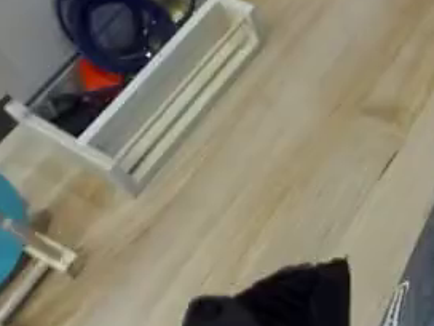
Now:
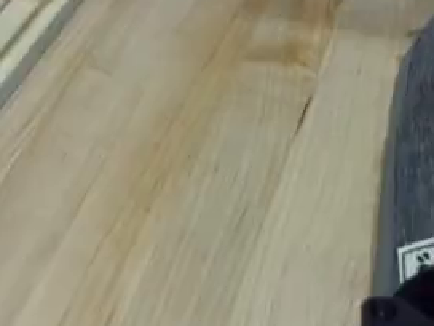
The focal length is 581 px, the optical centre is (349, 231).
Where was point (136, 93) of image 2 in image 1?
[282, 127]
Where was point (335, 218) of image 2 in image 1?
[387, 246]
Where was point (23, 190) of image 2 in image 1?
[202, 184]
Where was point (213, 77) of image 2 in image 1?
[335, 124]
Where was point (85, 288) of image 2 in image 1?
[225, 256]
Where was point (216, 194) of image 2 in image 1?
[315, 212]
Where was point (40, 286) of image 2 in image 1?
[201, 249]
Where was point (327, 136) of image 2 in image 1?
[399, 185]
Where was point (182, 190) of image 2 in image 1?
[295, 205]
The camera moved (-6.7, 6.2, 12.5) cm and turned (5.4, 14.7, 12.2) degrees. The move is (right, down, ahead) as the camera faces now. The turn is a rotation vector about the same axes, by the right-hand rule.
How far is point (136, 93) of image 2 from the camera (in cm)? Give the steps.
In image 1: (282, 127)
Lens distortion: small
Without the rotation = (282, 127) rotated by (-5.4, -14.7, -12.2) degrees = (109, 211)
Disparity in y = 211 - 93 = 118 px
Pixels from centre = 211 - 231 = -20 px
Depth = (focal length · move down - pixels from centre · move ahead) / disparity = (581 · 6.2 - (-20) · 12.5) / 118 = (3602.2 - (-250)) / 118 = 3852.2 / 118 = 32.6 cm
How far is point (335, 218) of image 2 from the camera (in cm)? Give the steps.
In image 1: (387, 246)
Lens distortion: small
Without the rotation = (387, 246) rotated by (-5.4, -14.7, -12.2) degrees = (246, 309)
Disparity in y = 309 - 218 = 91 px
Pixels from centre = 309 - 231 = 78 px
Depth = (focal length · move down - pixels from centre · move ahead) / disparity = (581 · 6.2 - 78 · 12.5) / 91 = (3602.2 - 975) / 91 = 2627.2 / 91 = 28.9 cm
